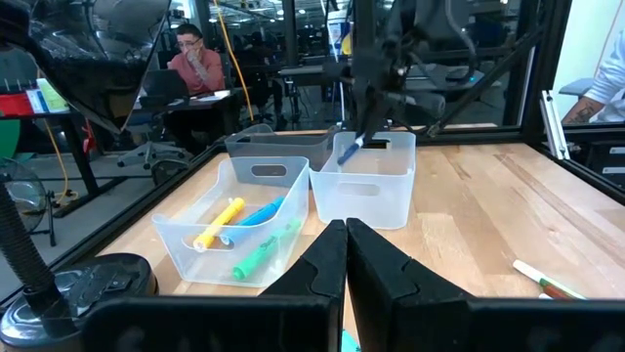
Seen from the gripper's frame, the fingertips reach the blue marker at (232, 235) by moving 92 mm to the left, 101 mm down and 176 mm forward.
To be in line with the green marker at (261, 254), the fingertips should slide 66 mm to the left.
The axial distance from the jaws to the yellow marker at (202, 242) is 181 mm.
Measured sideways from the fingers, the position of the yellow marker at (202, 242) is 125 mm to the left.
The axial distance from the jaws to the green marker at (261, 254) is 181 mm.
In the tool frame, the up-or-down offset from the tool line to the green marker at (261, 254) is 127 mm down.
